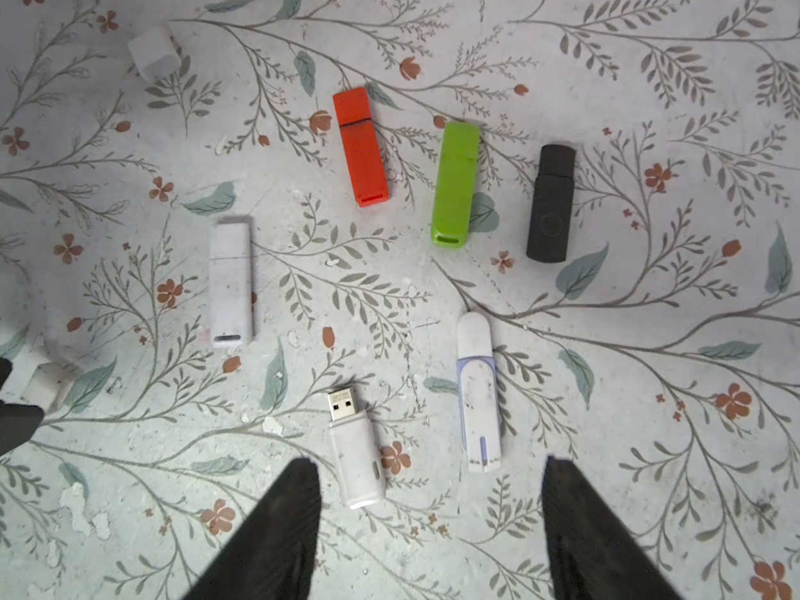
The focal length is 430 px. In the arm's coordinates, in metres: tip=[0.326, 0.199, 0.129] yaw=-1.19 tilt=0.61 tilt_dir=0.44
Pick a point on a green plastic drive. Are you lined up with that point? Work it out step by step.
Green plastic drive: pixel (458, 151)
Going straight down, the gripper lands at: (441, 391)
Gap right in the picture ≈ 0.007 m
Gap up in the picture ≈ 0.109 m
Picture right, in the arm's axes = (cos(yaw), sin(yaw)) = (cos(-1.19), sin(-1.19)) = (0.372, -0.928)
Picture up, in the arm's axes = (-sin(yaw), cos(yaw)) = (0.928, 0.372)
Move = gap right · picture right + gap up · picture up = 0.007 · (0.372, -0.928) + 0.109 · (0.928, 0.372) = (0.104, 0.034) m
New position = tip + move = (0.326, 0.199) + (0.104, 0.034) = (0.430, 0.233) m
Distance to move = √(0.104² + 0.034²) = 0.109 m
Lined up (within 0.02 m)? 0.109 ≥ 0.02, so no
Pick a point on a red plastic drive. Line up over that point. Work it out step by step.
Red plastic drive: pixel (360, 143)
Going straight down, the gripper lands at: (441, 391)
Gap right in the picture ≈ -0.042 m
Gap up in the picture ≈ 0.113 m
Picture right, in the arm's axes = (cos(yaw), sin(yaw)) = (cos(-1.19), sin(-1.19)) = (0.372, -0.928)
Picture up, in the arm's axes = (-sin(yaw), cos(yaw)) = (0.928, 0.372)
Move = gap right · picture right + gap up · picture up = -0.042 · (0.372, -0.928) + 0.113 · (0.928, 0.372) = (0.089, 0.081) m
New position = tip + move = (0.326, 0.199) + (0.089, 0.081) = (0.415, 0.280) m
Distance to move = √(0.089² + 0.081²) = 0.120 m
Already lined up (within 0.02 m)? 0.120 ≥ 0.02, so no
